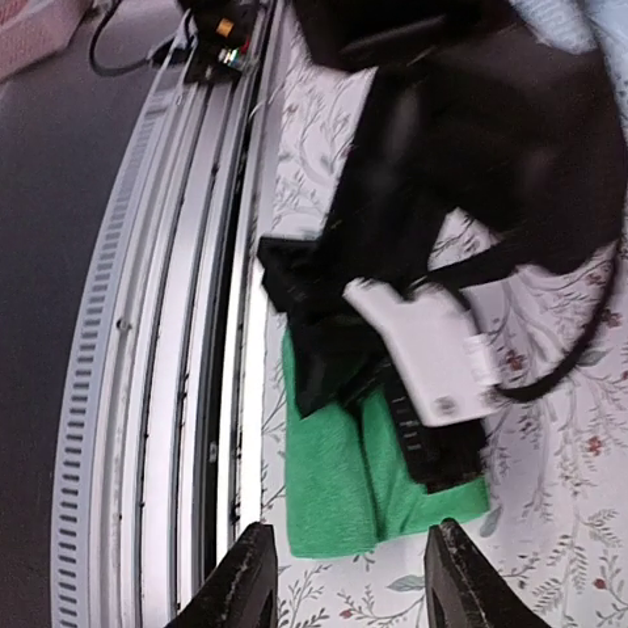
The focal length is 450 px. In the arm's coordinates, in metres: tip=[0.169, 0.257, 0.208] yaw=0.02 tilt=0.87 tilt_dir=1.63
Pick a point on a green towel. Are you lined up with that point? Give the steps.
Green towel: pixel (353, 498)
Where the gripper would land if lowered vertically: (364, 518)
Gap right in the picture ≈ -0.006 m
Gap up in the picture ≈ 0.011 m
Picture right, in the arm's axes = (cos(yaw), sin(yaw)) = (cos(0.02), sin(0.02)) = (1.000, 0.020)
Picture up, in the arm's axes = (-sin(yaw), cos(yaw)) = (-0.020, 1.000)
Move = gap right * picture right + gap up * picture up = -0.006 * (1.000, 0.020) + 0.011 * (-0.020, 1.000) = (-0.006, 0.011) m
Goal = tip + move = (0.169, 0.257) + (-0.006, 0.011) = (0.163, 0.268) m
Length of the move = sqrt((-0.006)^2 + 0.011^2) = 0.013 m
Lined up (within 0.02 m)? 0.013 < 0.02, so yes
